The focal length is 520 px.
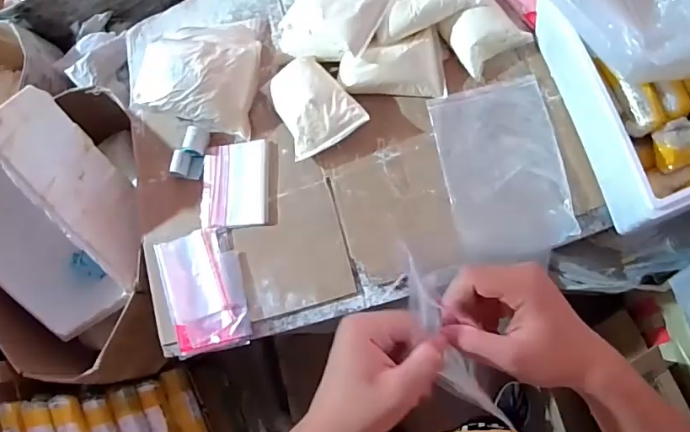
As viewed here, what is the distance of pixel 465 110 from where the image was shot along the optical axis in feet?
3.135

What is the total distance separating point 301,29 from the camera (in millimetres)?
1029

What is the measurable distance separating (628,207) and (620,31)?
0.945ft

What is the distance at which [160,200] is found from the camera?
3.591 ft

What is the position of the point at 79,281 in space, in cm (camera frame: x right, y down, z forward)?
(-75.3, 20.0, 133.2)

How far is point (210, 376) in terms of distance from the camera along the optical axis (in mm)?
1539

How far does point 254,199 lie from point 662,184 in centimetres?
76.4

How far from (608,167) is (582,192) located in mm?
87

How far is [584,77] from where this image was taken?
0.780 meters

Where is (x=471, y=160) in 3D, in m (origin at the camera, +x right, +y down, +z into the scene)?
(0.236, -0.101, 0.946)

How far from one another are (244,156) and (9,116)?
597 mm

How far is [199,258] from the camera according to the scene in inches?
40.41

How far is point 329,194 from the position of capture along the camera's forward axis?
3.349 ft

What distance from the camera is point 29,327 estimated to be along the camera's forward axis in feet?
4.047

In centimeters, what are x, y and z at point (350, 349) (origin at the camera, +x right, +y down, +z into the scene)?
(0.4, 8.9, 33.7)

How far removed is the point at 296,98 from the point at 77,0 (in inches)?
45.73

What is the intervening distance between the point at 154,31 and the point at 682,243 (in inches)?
52.80

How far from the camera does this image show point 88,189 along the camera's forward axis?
1.176 metres
